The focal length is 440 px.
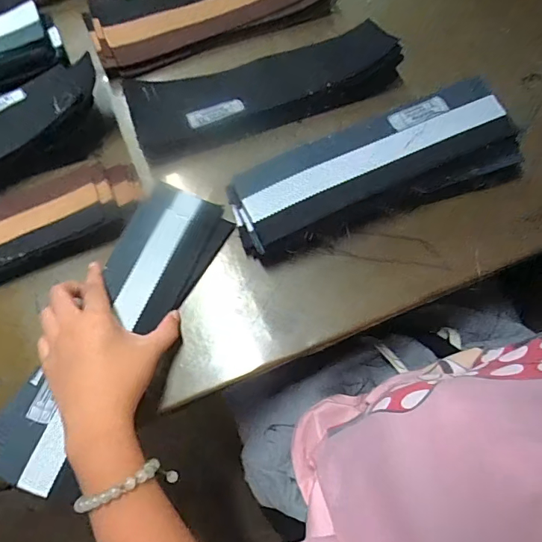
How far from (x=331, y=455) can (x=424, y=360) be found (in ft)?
0.719

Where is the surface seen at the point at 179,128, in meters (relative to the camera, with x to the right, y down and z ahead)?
(-0.099, -0.154, 0.473)

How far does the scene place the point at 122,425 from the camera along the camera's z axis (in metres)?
0.318

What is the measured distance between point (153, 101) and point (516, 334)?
50.4 cm

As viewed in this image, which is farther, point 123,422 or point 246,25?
point 246,25

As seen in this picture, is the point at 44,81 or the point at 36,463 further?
the point at 44,81

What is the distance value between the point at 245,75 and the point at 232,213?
0.174m

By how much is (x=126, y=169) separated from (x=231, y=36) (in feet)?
0.724

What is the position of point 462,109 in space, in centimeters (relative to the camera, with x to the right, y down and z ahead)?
(19.5, -16.4, 44.3)

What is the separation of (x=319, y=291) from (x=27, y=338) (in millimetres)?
284

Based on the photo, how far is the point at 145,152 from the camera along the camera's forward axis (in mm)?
460

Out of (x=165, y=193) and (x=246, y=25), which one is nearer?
(x=165, y=193)

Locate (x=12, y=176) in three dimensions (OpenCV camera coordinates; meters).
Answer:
(-0.274, -0.100, 0.461)

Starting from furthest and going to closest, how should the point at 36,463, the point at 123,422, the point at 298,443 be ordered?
the point at 298,443 > the point at 36,463 > the point at 123,422

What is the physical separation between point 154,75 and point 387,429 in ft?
1.558

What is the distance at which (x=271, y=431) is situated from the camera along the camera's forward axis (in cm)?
50.8

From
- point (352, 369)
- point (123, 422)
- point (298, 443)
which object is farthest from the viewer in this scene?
point (352, 369)

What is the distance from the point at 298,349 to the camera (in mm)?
415

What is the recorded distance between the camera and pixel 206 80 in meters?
0.498

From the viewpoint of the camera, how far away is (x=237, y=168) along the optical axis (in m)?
0.483

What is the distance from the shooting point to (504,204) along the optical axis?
0.463m

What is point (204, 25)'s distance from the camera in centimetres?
52.6

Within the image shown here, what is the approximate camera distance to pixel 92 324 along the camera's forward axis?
34.5cm
